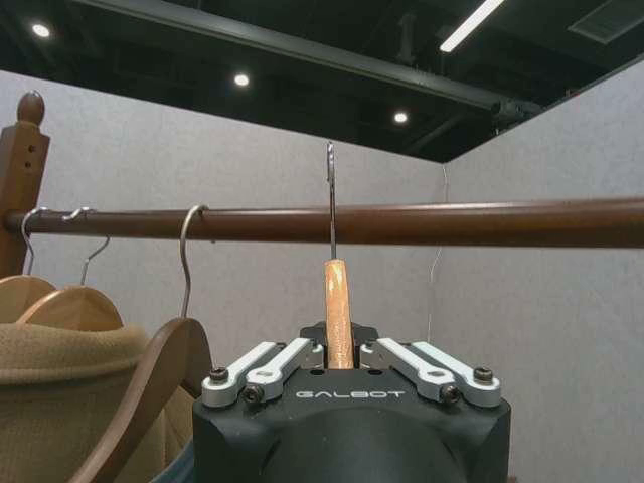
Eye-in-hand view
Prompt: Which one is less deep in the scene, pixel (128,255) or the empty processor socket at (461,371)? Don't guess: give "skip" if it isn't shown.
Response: skip

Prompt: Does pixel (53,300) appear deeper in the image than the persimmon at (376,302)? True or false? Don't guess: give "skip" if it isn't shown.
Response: skip

Prompt: Check whether the camera can see a rail. True or false?
Response: true

